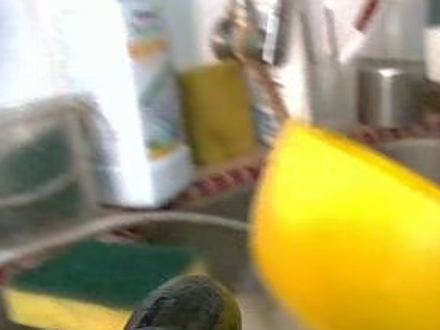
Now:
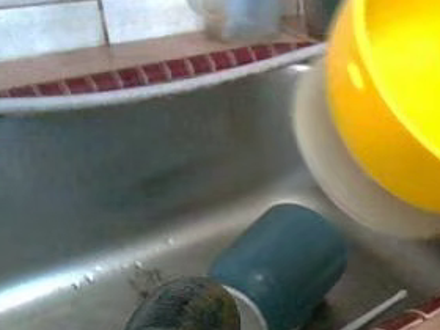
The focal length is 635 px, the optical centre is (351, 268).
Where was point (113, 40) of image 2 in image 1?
out of view
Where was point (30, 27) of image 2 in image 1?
out of view
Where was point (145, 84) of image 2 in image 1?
out of view
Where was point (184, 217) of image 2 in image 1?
out of view
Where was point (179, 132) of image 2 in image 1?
out of view
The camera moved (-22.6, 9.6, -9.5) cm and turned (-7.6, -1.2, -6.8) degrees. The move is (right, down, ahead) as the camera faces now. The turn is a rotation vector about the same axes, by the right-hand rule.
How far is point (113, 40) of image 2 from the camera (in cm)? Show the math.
In image 1: out of view, so can't triangulate
Depth ≈ 51.2 cm
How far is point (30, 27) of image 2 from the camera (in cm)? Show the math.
In image 1: out of view, so can't triangulate
Depth ≈ 47.0 cm
